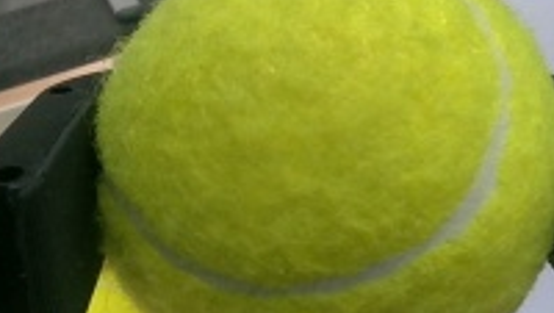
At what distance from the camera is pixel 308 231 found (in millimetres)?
74

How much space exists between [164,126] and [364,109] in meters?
0.027

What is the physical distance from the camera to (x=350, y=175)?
7.4 cm

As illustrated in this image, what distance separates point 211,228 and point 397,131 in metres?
0.027

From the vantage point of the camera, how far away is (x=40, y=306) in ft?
0.265

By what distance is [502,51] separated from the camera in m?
0.083

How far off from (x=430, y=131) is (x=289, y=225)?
0.069ft

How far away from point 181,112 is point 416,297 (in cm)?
3.9

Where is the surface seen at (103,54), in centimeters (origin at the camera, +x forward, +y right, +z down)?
(149.4, -42.9, -25.3)

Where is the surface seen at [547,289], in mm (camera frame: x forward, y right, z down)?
(318, 144, 71)

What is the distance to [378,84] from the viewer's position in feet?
0.245

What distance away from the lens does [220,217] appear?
0.253ft

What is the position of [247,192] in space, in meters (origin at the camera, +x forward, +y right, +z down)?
(0.076, -0.004, 0.005)

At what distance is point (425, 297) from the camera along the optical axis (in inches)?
2.96

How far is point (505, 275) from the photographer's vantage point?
0.078 meters

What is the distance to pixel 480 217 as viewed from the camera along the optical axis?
0.076m

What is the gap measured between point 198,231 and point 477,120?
39 mm
